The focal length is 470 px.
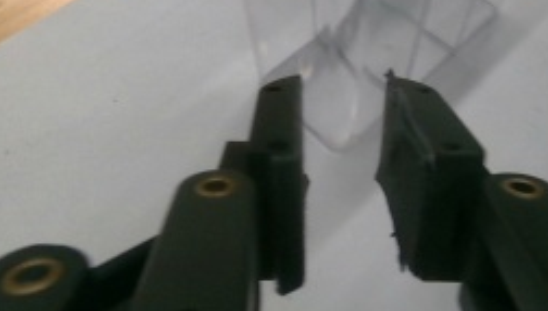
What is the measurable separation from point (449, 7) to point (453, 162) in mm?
127

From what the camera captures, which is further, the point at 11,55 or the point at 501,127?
the point at 11,55

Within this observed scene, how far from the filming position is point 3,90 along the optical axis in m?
0.251

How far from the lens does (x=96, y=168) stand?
0.222 meters

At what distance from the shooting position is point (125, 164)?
22.2 cm

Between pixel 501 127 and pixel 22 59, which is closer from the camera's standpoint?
pixel 501 127

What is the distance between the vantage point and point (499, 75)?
8.90 inches

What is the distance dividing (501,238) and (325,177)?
13.9 cm

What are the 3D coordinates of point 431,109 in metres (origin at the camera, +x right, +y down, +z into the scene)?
(0.033, -0.010, 0.097)

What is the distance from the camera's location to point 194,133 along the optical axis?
0.742 ft

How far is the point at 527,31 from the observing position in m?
0.238

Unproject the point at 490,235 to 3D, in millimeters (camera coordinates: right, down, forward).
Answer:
(35, 13, 74)

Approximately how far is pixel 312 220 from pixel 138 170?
0.271 feet

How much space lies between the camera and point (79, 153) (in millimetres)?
227

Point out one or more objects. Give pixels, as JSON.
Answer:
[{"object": "clear organizer", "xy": [372, 1]}]

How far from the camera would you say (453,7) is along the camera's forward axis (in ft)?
0.625

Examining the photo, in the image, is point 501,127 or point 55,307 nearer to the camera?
point 55,307
